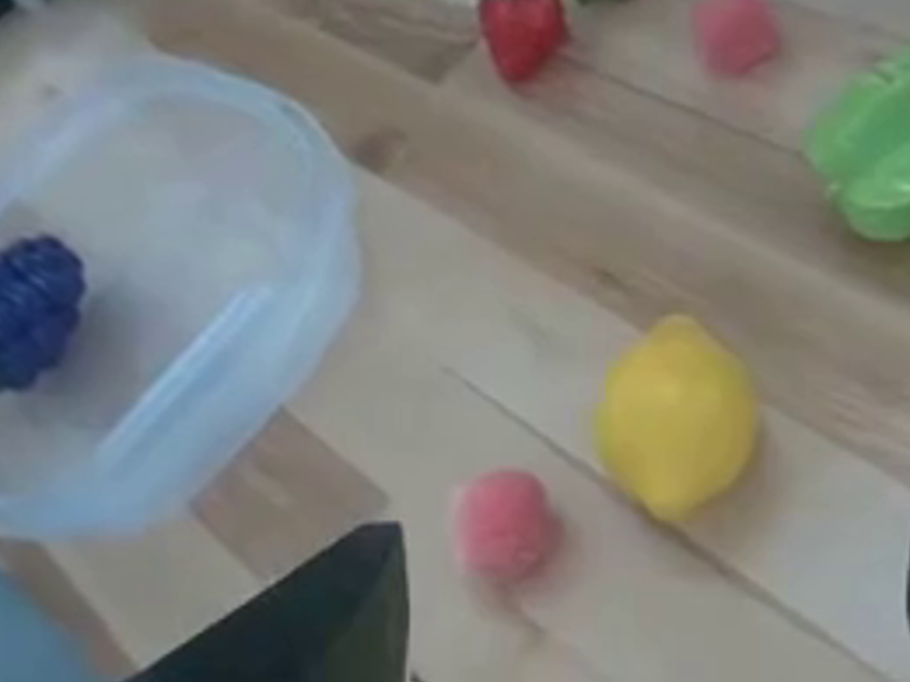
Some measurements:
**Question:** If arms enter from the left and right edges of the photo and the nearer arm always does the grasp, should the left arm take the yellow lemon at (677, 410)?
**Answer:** no

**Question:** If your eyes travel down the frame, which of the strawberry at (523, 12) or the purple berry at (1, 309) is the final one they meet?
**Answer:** the purple berry

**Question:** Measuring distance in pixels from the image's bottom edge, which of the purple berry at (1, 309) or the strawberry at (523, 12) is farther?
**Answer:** the strawberry

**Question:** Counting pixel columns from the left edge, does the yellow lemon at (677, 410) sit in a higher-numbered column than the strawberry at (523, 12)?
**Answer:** yes

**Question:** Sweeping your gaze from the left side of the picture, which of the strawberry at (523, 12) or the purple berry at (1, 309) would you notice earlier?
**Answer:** the purple berry

